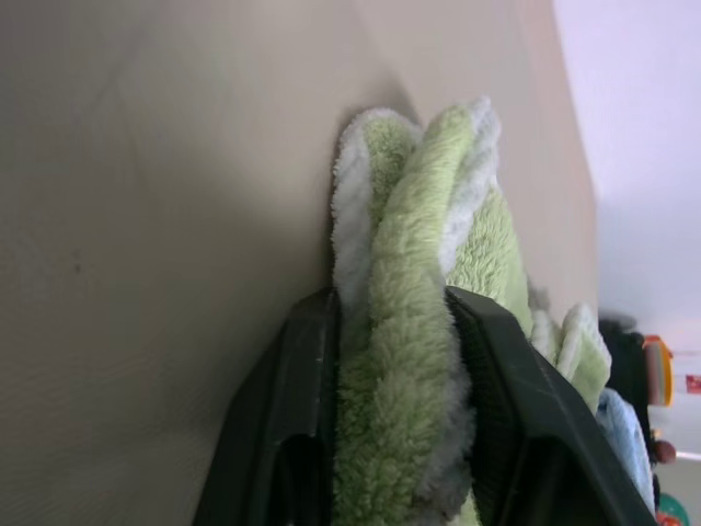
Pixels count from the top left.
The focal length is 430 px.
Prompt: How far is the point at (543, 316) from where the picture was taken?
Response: Maybe 17.5 centimetres.

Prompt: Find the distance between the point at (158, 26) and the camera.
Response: About 6.8 centimetres from the camera.

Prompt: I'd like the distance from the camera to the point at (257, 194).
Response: Looks like 8.4 centimetres.

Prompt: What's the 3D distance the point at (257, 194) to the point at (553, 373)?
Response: Straight line: 6.0 centimetres.

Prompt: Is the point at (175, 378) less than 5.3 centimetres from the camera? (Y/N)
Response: N.

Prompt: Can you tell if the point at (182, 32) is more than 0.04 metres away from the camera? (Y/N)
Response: Y.

